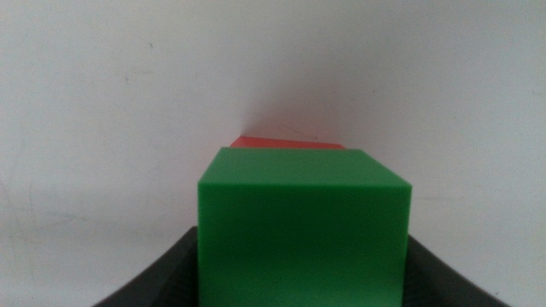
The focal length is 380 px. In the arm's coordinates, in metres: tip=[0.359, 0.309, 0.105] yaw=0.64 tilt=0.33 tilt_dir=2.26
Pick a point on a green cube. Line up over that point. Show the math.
Green cube: at (304, 230)
Where the gripper would land: (291, 259)
Gap right in the image: about 0.003 m
Gap up in the image: about 0.014 m
Image right, in the arm's axes = (cos(yaw), sin(yaw)) = (cos(0.64), sin(0.64)) = (0.802, 0.597)
Image up, in the arm's axes = (-sin(yaw), cos(yaw)) = (-0.597, 0.802)
Move = gap right * image right + gap up * image up = 0.003 * (0.802, 0.597) + 0.014 * (-0.597, 0.802) = (-0.006, 0.013) m
New position = tip + move = (0.359, 0.309) + (-0.006, 0.013) = (0.353, 0.322) m
Length of the move = sqrt((-0.006)^2 + 0.013^2) = 0.014 m
Lined up already (within 0.02 m)? 0.014 < 0.02, so yes
